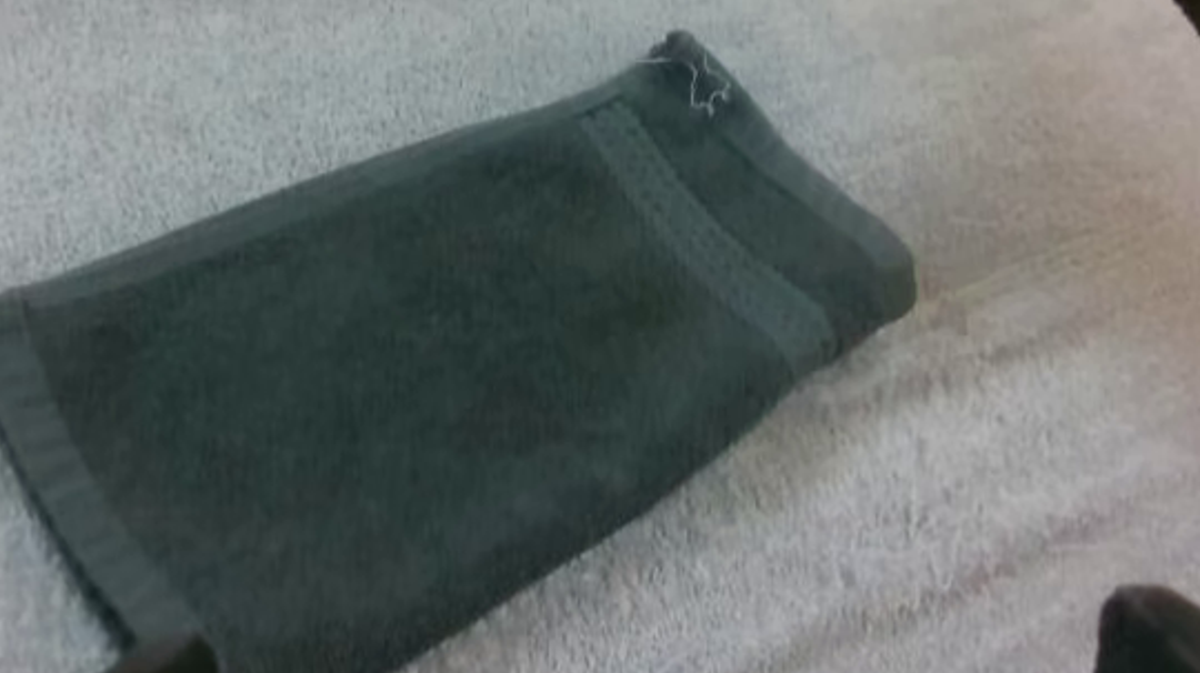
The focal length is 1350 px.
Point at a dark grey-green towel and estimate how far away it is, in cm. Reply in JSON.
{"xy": [310, 425], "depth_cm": 38.6}
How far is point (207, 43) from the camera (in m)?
0.435
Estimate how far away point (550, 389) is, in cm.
41.9
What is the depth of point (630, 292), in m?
0.449
